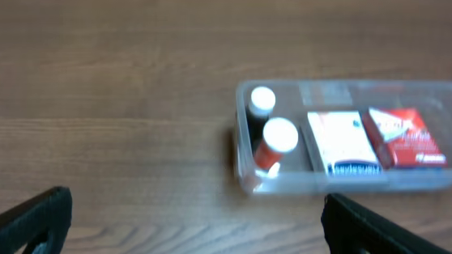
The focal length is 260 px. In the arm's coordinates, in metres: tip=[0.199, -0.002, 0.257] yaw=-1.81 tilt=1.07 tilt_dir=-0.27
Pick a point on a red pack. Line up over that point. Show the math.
Red pack: pixel (407, 149)
Spot straight below the gripper: below the picture
Gap right in the picture: about 0.287 m
Gap up in the picture: about 0.128 m
Picture right, in the arm's axes = (cos(yaw), sin(yaw)) = (cos(-1.81), sin(-1.81)) = (-0.237, -0.972)
Picture up, in the arm's axes = (-sin(yaw), cos(yaw)) = (0.972, -0.237)
Move = gap right * picture right + gap up * picture up = 0.287 * (-0.237, -0.972) + 0.128 * (0.972, -0.237) = (0.056, -0.309) m
Target = tip + move = (0.199, -0.002) + (0.056, -0.309) = (0.255, -0.311) m
Length of the move = sqrt(0.056^2 + (-0.309)^2) = 0.314 m
Lined up before moving (within 0.02 m)? 0.314 >= 0.02, so no
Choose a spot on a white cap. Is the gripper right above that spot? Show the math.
White cap: pixel (280, 132)
Spot straight below the gripper: below the picture
Gap right in the picture: about 0.092 m
Gap up in the picture: about 0.105 m
Picture right, in the arm's axes = (cos(yaw), sin(yaw)) = (cos(-1.81), sin(-1.81)) = (-0.237, -0.972)
Picture up, in the arm's axes = (-sin(yaw), cos(yaw)) = (0.972, -0.237)
Move = gap right * picture right + gap up * picture up = 0.092 * (-0.237, -0.972) + 0.105 * (0.972, -0.237) = (0.080, -0.114) m
Target = tip + move = (0.199, -0.002) + (0.080, -0.114) = (0.279, -0.116) m
Length of the move = sqrt(0.080^2 + (-0.114)^2) = 0.139 m
Lined up (within 0.02 m)? 0.139 >= 0.02, so no
